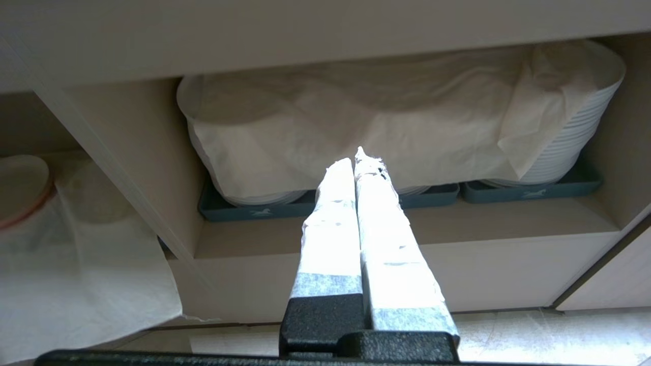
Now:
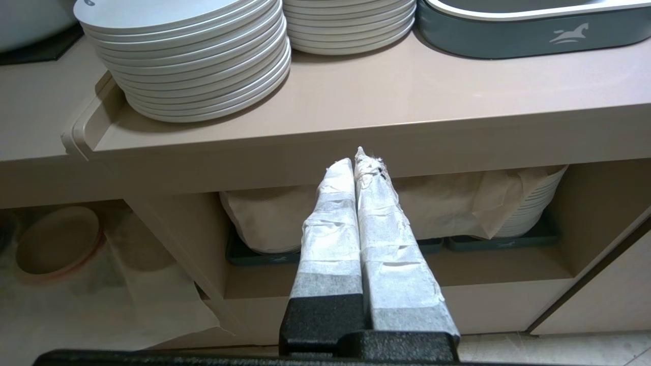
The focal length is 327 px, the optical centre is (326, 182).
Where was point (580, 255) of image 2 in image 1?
[627, 204]
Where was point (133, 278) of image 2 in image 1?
[84, 232]
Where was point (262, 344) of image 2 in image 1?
[247, 322]
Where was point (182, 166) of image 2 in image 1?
[99, 20]
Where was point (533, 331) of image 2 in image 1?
[558, 307]
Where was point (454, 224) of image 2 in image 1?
[474, 163]
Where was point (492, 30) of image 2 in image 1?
out of view
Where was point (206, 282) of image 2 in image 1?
[169, 233]
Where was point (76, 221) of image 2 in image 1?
[23, 172]
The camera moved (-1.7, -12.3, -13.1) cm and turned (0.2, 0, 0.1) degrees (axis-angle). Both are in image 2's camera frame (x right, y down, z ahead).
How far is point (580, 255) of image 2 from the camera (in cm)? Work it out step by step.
In image 1: (627, 204)
Lens distortion: too large to triangulate
Estimated depth ~ 72.5 cm
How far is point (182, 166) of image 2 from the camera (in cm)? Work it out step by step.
In image 1: (99, 20)
Lens distortion: small
With the camera's turn undone = (99, 20) rotated by (-0.2, 0, -0.1) degrees = (99, 22)
Disparity in y = 22 - 166 = -144 px
Pixels from centre = 22 - 182 = -160 px
Depth = (focal length * move down - pixels from centre * move ahead) / disparity = (327 * (-12.3) - (-160) * (-13.1)) / (-144) = (-4022.1 - 2096) / (-144) = -6118.1 / (-144) = 42.5 cm
